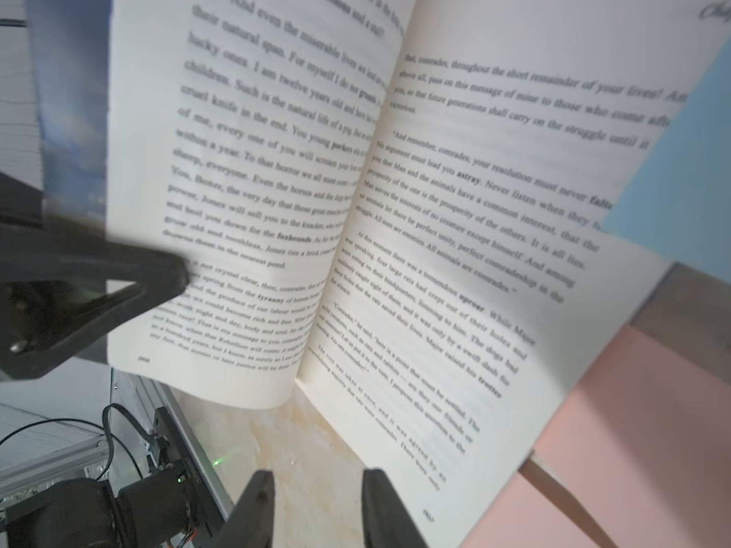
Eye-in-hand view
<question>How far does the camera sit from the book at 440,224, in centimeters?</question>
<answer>16 cm.</answer>
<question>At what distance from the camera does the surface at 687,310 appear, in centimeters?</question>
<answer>12 cm.</answer>
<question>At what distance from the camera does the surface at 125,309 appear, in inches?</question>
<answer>5 in.</answer>
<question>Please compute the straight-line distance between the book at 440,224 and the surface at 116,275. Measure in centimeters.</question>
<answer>13 cm.</answer>
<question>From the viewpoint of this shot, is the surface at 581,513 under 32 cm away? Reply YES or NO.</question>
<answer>YES.</answer>
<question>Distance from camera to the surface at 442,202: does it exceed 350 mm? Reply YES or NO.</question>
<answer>NO.</answer>
